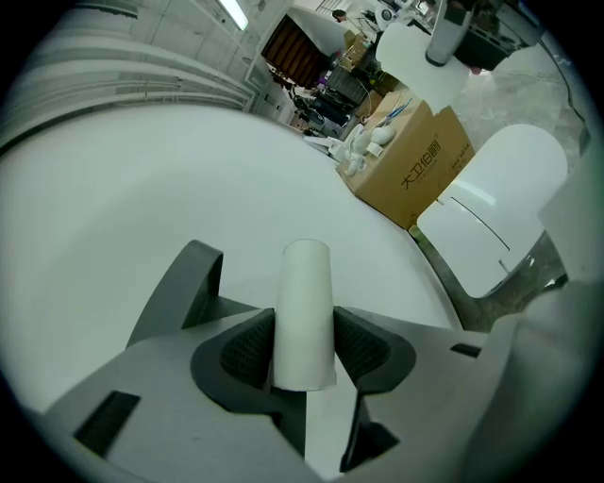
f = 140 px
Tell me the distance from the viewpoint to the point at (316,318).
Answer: Roughly 84 millimeters.
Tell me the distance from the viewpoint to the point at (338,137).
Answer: Roughly 3059 millimeters.
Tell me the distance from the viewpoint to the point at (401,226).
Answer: Roughly 997 millimeters.
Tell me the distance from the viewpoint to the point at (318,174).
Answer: Roughly 778 millimeters.
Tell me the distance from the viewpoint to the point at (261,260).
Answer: Roughly 196 millimeters.
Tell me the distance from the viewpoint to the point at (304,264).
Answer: Roughly 103 millimeters.
